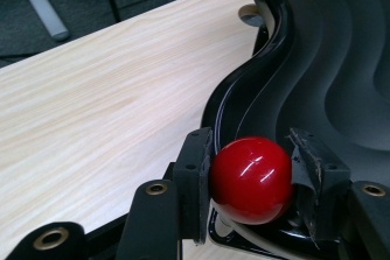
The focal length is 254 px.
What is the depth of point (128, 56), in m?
0.296
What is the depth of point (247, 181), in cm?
8.9
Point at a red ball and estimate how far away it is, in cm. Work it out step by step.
Pixel: (251, 178)
Opposite edges: (252, 136), (252, 224)
Apparent size = 224 - 136 = 88 px
Real size ~ 3.2 cm
Distance = focal length * real size / apparent size = 254 * 3.2 / 88 = 9.2 cm
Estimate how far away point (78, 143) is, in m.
0.239
